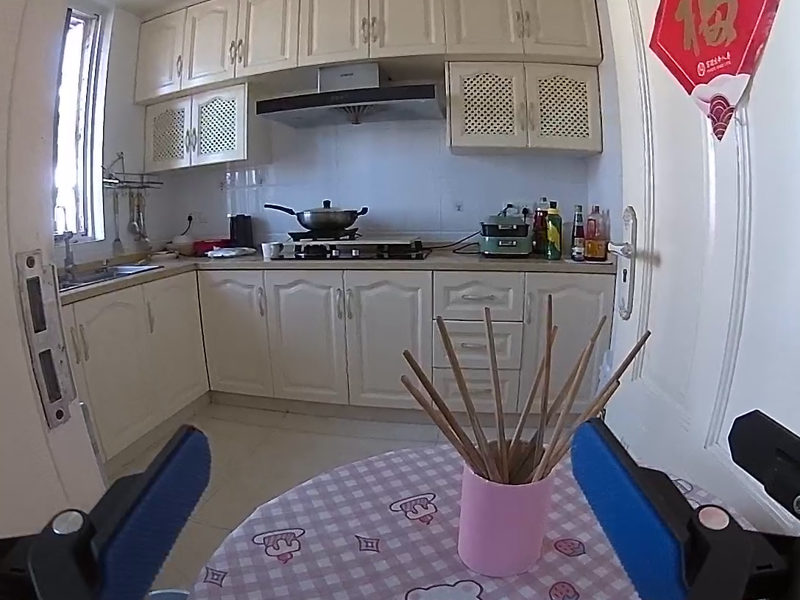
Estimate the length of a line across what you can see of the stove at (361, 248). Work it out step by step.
True size ≈ 70.1 cm
Opposite edges: (286, 245), (427, 251)
Size in the image = √((427 - 286)² + (251 - 245)²) = 141 px
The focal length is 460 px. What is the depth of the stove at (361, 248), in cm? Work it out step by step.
Depth = focal length × true size / size in the image = 460 × 70.1 / 141 = 228.7 cm
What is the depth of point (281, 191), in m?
2.552
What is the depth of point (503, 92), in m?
1.981
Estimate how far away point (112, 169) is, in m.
2.135
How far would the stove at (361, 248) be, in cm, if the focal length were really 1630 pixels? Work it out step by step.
Depth = focal length × true size / size in the image = 1630 × 70.1 / 141 = 810.4 cm
